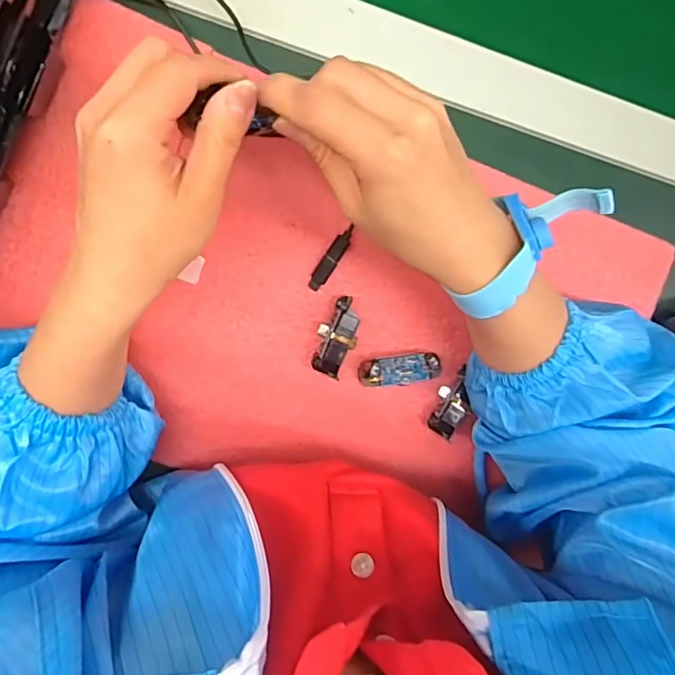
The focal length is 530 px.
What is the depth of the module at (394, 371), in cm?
37.9
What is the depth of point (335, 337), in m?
0.360
